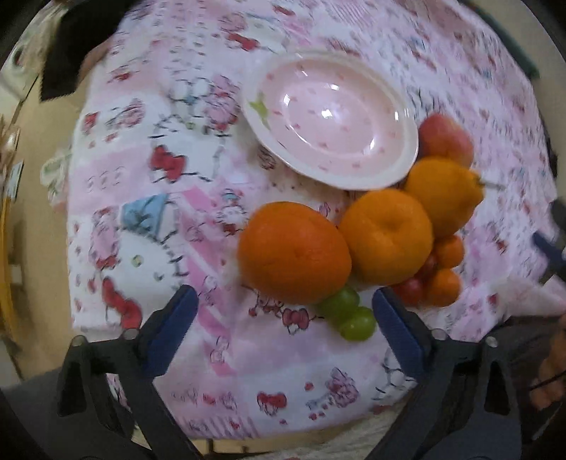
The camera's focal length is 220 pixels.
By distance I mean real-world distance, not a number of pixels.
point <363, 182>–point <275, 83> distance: 15 cm.
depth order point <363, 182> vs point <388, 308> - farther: Point <363, 182>.
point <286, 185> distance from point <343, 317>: 13 cm.
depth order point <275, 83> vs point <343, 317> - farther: Point <275, 83>.
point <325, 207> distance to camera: 20 cm.
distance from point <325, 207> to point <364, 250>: 6 cm.
